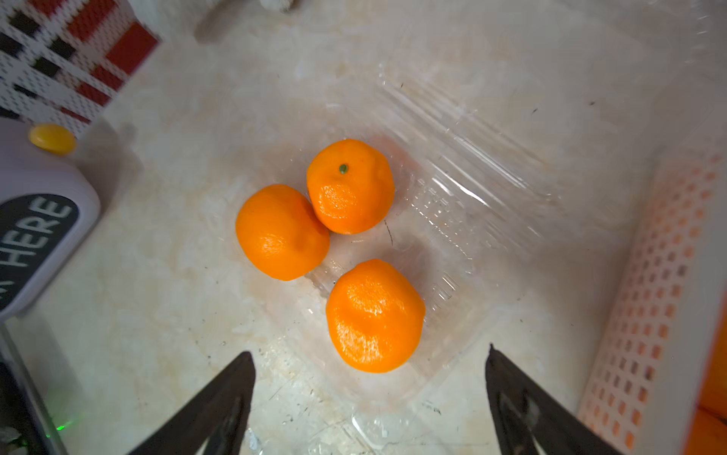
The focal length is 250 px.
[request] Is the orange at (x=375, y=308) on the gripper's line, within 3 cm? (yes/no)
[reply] no
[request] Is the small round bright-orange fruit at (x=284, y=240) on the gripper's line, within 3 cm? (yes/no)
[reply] no
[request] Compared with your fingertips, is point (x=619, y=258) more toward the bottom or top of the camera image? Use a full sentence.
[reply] Point (x=619, y=258) is closer to the top edge than the fingertips.
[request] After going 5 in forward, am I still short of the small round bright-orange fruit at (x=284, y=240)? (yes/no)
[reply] no
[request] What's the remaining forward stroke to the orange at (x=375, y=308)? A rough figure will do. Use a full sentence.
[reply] The orange at (x=375, y=308) lies ahead of the gripper tips, along the gripper axis, by 7 cm.
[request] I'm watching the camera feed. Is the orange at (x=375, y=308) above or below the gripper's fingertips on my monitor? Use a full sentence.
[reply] In the camera image, the orange at (x=375, y=308) is above the gripper's fingertips.
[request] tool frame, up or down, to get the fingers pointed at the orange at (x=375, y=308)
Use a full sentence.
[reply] To aim directly at the orange at (x=375, y=308), the end effector must shift, in its own frame, down.
